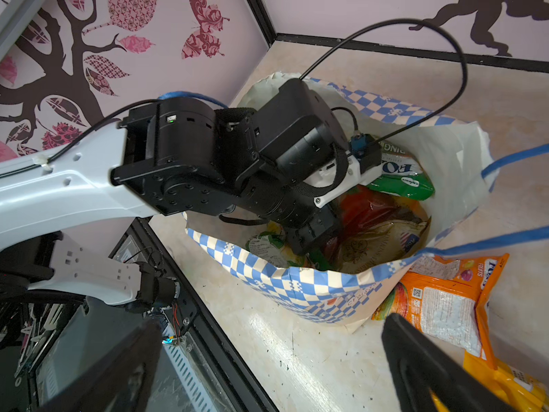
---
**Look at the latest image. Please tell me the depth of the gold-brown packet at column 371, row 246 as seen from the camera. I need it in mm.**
322

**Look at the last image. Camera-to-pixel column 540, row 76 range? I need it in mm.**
394

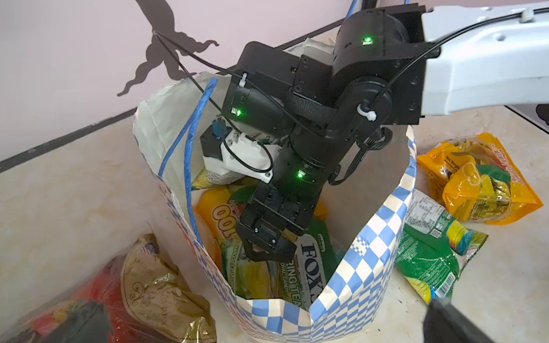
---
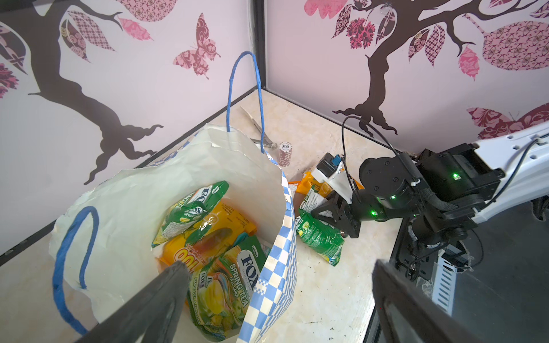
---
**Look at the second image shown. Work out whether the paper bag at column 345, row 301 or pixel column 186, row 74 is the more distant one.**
pixel column 186, row 74

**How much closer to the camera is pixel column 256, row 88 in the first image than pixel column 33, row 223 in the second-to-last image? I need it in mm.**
235

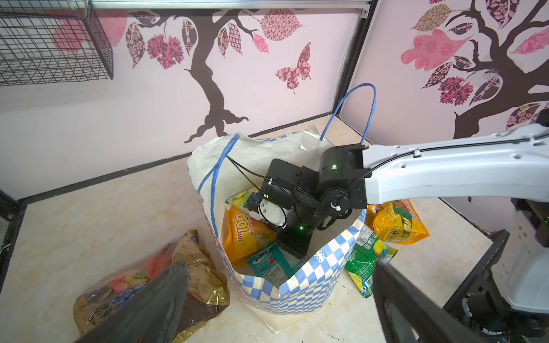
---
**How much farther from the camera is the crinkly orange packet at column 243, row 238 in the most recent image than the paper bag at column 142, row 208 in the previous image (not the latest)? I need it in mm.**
120

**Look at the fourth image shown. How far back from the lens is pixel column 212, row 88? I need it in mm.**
636

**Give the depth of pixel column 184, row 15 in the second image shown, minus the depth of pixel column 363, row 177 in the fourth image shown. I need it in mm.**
427

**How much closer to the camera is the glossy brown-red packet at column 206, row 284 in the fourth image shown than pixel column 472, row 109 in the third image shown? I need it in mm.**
175

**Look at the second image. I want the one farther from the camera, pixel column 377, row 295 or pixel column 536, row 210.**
pixel column 536, row 210

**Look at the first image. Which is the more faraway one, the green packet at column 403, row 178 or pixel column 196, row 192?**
green packet at column 403, row 178

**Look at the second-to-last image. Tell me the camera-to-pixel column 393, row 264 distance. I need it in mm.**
454

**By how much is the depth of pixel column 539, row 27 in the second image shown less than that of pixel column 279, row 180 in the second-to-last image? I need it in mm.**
81

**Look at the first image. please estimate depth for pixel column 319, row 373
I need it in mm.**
396

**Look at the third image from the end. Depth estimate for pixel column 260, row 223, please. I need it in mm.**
353

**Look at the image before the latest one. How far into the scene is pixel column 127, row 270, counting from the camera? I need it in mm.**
296

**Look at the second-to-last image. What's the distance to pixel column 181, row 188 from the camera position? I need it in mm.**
394

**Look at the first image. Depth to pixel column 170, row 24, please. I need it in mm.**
591

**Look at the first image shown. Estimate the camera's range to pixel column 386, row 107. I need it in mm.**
240

